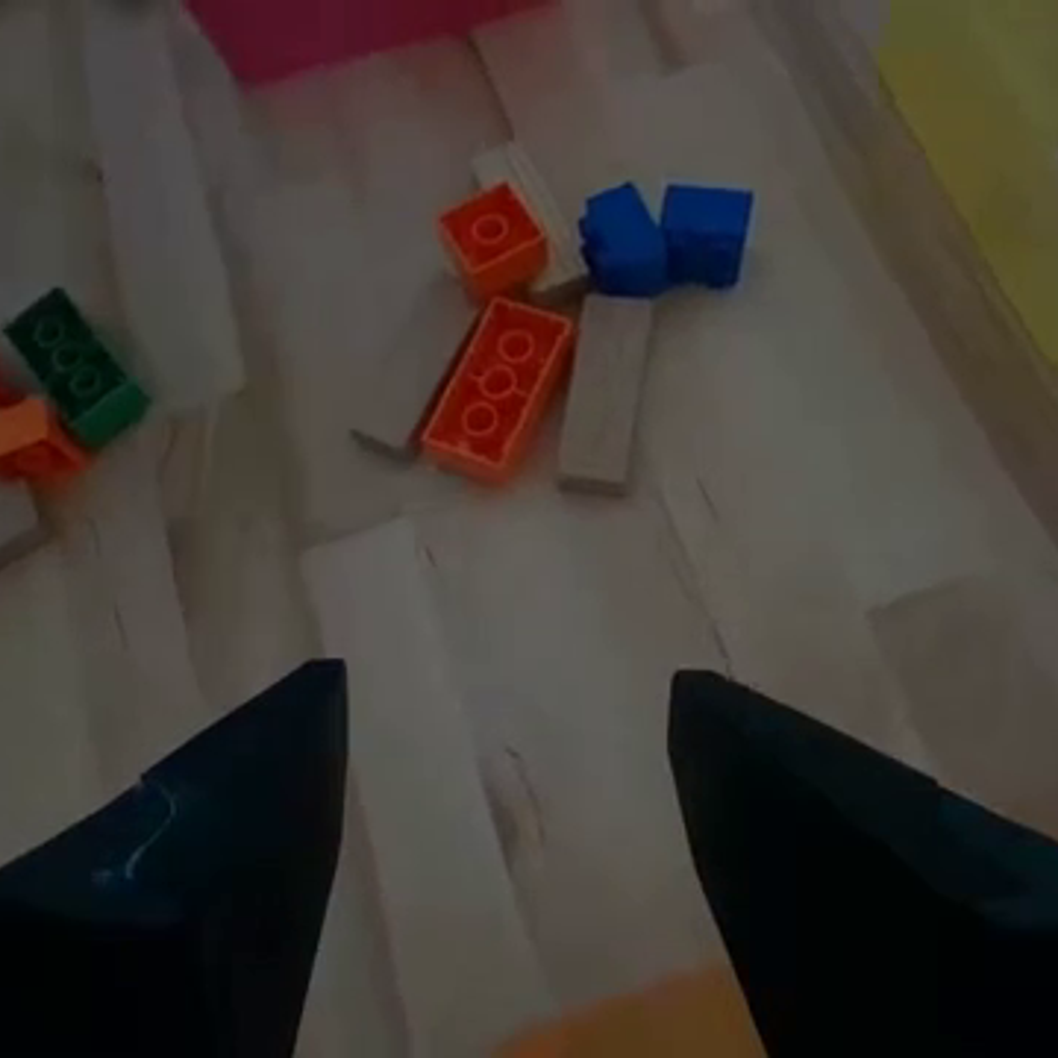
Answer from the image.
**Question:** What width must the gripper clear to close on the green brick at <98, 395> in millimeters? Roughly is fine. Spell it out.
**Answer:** thirty millimetres

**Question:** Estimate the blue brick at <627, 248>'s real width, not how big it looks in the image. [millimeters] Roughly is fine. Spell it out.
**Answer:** twenty-eight millimetres

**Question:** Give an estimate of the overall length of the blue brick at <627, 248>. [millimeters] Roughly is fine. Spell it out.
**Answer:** forty millimetres

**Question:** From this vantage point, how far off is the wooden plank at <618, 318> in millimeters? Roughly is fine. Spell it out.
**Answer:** three hundred fifty-seven millimetres

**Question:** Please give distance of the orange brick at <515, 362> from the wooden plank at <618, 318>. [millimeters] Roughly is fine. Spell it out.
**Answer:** forty-four millimetres

